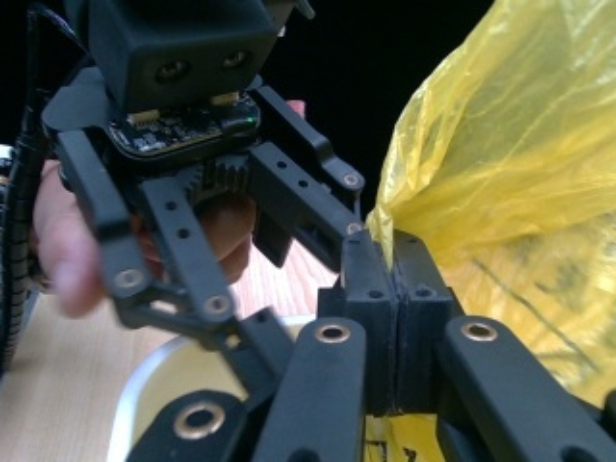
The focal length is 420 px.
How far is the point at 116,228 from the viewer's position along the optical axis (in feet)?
0.399

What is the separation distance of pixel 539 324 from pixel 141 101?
5.97 inches

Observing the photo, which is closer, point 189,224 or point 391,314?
point 391,314

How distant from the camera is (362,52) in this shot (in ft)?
3.062

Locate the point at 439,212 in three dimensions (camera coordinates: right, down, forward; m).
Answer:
(0.037, -0.005, 0.116)

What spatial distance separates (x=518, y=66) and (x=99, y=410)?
1.078 ft

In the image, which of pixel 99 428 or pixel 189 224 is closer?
pixel 189 224

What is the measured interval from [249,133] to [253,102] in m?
0.015

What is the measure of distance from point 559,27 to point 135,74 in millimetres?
114

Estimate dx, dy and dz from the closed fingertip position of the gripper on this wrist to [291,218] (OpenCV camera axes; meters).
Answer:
(-0.024, -0.011, 0.040)

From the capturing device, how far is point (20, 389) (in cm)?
31.1

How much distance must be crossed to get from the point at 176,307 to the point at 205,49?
0.077 meters

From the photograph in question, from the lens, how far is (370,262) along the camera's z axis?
9.1 cm

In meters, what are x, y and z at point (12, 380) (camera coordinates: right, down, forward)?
(-0.211, 0.107, 0.316)

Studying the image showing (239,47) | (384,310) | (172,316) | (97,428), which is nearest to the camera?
(384,310)

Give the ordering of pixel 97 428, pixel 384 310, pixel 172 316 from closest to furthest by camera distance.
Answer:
pixel 384 310 < pixel 172 316 < pixel 97 428

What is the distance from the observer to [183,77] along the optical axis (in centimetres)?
13.4

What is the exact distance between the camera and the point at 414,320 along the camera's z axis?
0.076 meters

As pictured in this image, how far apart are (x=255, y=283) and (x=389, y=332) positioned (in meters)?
0.373

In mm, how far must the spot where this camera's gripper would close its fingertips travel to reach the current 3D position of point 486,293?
60

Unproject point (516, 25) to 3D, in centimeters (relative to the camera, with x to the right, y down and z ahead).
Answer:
(5.4, -5.3, 10.3)

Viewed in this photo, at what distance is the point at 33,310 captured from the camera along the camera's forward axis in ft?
1.228

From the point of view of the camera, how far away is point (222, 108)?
5.79 inches

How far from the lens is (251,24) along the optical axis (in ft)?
0.443

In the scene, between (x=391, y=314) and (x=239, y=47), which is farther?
(x=239, y=47)

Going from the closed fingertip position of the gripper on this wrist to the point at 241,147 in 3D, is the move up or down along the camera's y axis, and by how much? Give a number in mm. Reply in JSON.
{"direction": "up", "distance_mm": 37}

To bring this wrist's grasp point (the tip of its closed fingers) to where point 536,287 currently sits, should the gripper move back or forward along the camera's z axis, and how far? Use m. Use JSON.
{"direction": "forward", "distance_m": 0.034}
